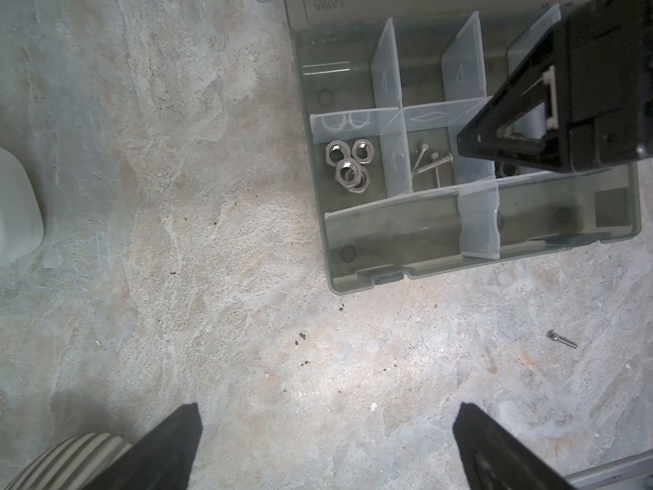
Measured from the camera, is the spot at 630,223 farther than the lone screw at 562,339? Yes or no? No
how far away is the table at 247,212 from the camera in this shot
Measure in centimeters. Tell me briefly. The table at 247,212 sits 26.3 centimeters from the camera.
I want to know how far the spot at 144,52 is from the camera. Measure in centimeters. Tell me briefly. The spot at 144,52 lies at roughly 25.4 centimeters from the camera.
